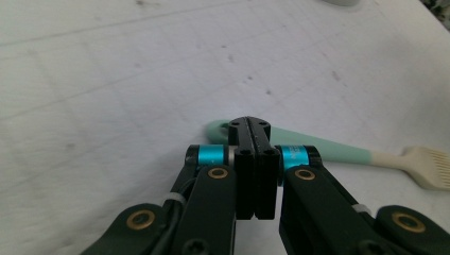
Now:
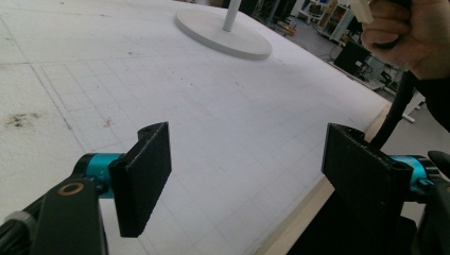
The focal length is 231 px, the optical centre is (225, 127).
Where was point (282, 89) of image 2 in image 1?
[392, 78]
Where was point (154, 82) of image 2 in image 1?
[200, 99]
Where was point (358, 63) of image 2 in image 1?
out of view
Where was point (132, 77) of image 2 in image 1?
[151, 88]
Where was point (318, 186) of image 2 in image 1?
out of view
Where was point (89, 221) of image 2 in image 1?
on the gripper
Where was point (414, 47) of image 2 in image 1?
out of view
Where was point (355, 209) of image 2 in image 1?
on the gripper
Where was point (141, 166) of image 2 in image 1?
on the gripper
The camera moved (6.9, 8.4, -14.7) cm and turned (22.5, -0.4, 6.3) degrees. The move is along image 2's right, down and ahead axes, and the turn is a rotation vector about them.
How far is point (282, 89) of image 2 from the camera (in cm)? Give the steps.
Match in image 1: (392, 78)
Lens distortion: small
With the camera's turn undone = (392, 78) rotated by (-22.5, 0.4, -6.3) degrees = (390, 152)
Shift in x = 390 - 282 = 108 px
Pixels from centre = 390 - 225 = 165 px
Depth = (focal length * move right - pixels from centre * move ahead) / shift = (231 * 6.9 - 165 * (-14.7)) / 108 = (1593.9 - (-2425.5)) / 108 = 4019.4 / 108 = 37.2 cm
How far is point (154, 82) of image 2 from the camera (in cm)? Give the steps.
Match in image 1: (200, 99)
Lens distortion: small
With the camera's turn undone = (200, 99) rotated by (-22.5, 0.4, -6.3) degrees = (203, 194)
Shift in y = 194 - 82 = 112 px
Pixels from centre = 194 - 127 = 67 px
Depth = (focal length * move down - pixels from centre * move ahead) / shift = (231 * 8.4 - 67 * (-14.7)) / 112 = (1940.4 - (-984.9)) / 112 = 2925.3 / 112 = 26.1 cm
